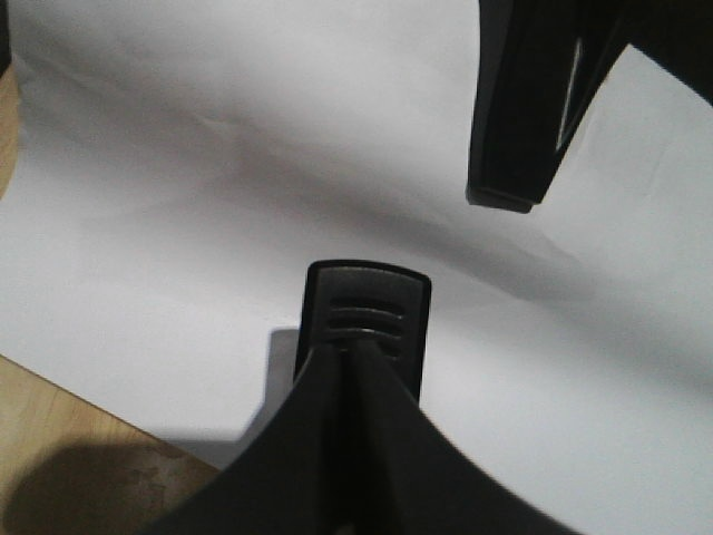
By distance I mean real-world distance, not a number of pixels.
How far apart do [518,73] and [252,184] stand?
11.4 centimetres

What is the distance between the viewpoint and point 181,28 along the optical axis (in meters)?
0.235

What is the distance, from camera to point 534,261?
22.5 cm

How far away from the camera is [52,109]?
0.223m

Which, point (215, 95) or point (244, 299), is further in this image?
point (215, 95)

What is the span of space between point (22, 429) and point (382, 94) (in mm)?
183

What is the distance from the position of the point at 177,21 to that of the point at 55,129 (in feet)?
0.222

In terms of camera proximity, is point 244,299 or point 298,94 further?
point 298,94

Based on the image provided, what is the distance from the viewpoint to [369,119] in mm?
232

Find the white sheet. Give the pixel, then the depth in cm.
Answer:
(224, 213), 21.8 cm

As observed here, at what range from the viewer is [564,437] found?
0.206m

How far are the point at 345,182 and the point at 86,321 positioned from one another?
4.33 inches

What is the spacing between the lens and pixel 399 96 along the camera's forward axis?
235mm

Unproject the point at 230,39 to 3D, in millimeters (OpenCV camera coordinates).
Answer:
(-48, -88, 239)

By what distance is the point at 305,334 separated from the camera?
0.442 feet

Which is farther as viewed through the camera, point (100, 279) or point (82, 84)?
point (82, 84)

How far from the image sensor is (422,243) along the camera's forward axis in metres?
0.225

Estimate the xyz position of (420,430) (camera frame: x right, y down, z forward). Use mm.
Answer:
(12, 28, 81)
